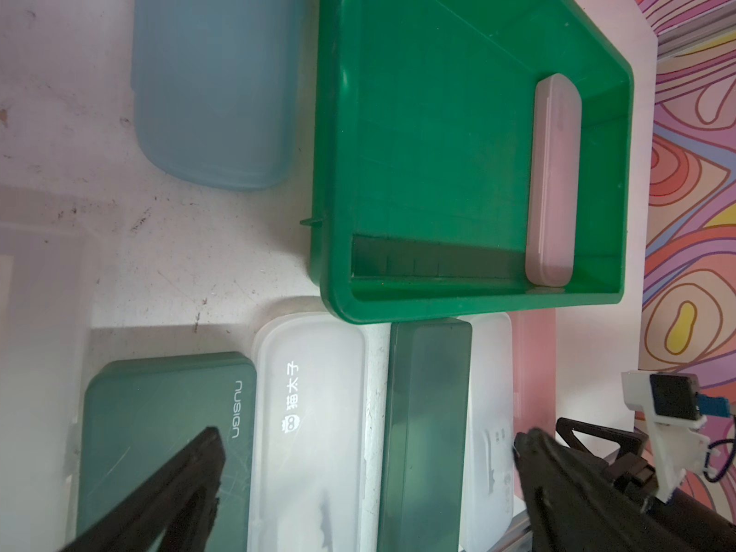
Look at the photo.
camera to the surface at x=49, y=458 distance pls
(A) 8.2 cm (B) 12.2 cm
B
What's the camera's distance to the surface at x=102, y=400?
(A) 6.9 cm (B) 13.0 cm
B
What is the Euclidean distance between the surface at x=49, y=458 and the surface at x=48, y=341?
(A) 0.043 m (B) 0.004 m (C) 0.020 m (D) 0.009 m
A
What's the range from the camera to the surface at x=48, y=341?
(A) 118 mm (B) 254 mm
A
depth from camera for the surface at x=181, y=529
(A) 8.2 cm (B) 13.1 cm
A
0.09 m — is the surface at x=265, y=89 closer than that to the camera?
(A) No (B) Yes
A
